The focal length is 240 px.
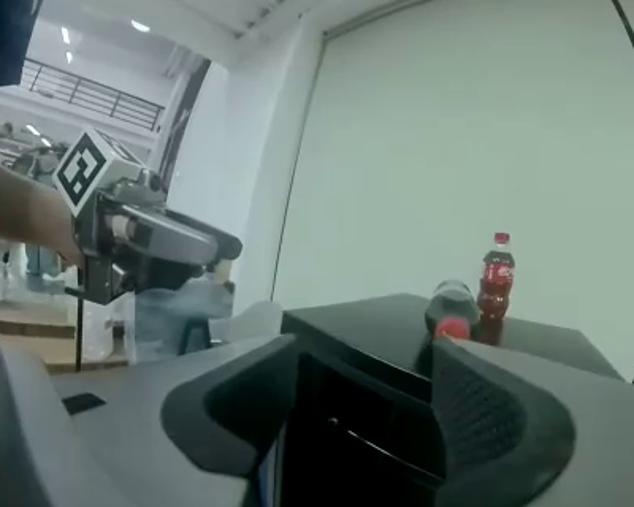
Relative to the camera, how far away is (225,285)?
132.6cm

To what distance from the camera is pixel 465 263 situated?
0.735m

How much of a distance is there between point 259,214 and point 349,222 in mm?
557

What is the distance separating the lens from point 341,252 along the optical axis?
1.137m

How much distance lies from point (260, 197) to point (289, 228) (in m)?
0.248

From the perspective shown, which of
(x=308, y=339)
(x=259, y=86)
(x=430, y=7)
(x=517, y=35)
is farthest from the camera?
(x=259, y=86)

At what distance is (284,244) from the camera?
145.8 cm

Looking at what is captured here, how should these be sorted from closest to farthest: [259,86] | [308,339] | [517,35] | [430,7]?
[308,339] → [517,35] → [430,7] → [259,86]

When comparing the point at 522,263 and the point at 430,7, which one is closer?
the point at 522,263

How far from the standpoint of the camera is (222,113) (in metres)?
1.934

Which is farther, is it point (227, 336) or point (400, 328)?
point (227, 336)

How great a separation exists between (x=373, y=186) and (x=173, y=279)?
92.3 centimetres

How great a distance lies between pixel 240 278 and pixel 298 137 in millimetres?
918

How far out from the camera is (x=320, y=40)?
4.391 feet

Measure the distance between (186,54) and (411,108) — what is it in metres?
6.487

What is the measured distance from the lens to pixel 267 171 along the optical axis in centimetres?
134.7

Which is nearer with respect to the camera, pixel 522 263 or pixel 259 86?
pixel 522 263

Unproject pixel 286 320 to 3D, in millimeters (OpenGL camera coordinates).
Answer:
(-38, -82, -296)

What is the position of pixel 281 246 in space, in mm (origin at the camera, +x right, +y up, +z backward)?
(-217, 41, -1476)

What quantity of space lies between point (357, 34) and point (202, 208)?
172.9 centimetres

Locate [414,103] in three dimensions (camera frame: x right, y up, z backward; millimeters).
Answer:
(416, 666, -876)

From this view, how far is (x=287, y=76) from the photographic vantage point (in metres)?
1.278

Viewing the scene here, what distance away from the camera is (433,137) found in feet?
2.679
